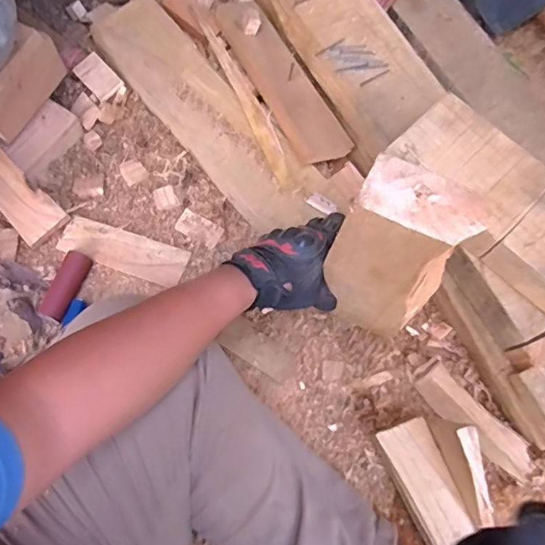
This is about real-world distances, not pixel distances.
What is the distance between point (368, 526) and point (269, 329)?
273 mm

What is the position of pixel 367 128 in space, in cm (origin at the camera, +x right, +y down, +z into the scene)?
(12.5, -19.8, 71.7)

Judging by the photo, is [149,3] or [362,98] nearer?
[362,98]

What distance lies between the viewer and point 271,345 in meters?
0.679

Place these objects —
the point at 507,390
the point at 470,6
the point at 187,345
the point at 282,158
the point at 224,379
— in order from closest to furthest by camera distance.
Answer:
the point at 187,345, the point at 224,379, the point at 507,390, the point at 282,158, the point at 470,6

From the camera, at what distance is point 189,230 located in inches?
28.63

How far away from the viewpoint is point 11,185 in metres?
0.682

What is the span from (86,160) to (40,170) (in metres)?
0.078

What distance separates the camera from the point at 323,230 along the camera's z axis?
55.4 cm

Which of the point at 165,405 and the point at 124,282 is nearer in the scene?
the point at 165,405

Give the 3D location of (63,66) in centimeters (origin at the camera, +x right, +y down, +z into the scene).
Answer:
(-33.7, -32.7, 75.8)

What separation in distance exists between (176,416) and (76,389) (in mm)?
133

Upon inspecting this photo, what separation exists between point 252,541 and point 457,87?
2.431 feet

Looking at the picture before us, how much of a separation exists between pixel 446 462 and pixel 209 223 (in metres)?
0.451

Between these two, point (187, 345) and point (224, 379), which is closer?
point (187, 345)

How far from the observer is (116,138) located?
2.584 ft

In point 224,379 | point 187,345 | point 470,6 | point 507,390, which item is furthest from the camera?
point 470,6

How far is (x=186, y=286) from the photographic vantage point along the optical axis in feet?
1.541

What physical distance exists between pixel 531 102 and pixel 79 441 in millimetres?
829

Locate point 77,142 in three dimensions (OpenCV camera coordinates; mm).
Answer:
(-322, -211, 773)

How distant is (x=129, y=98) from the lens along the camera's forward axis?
0.795 m

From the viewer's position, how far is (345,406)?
2.166ft

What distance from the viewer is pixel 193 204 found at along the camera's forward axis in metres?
0.737
